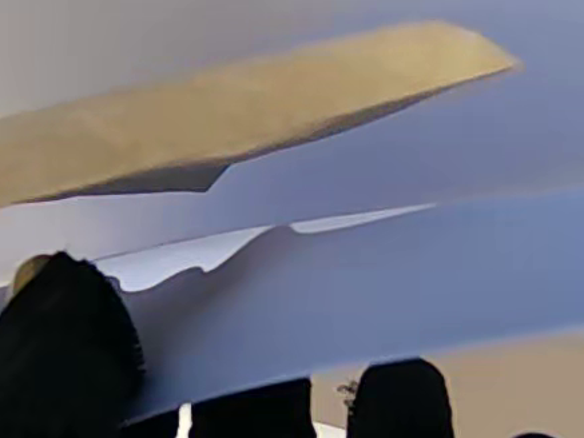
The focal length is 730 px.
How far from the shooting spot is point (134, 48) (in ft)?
0.864

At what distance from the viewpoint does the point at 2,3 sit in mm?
258

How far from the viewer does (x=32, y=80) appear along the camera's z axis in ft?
0.924

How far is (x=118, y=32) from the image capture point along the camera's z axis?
258 millimetres

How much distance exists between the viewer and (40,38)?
0.266 metres

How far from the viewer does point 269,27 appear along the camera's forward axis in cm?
24.6

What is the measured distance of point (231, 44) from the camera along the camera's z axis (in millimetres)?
253

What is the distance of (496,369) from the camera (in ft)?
1.247
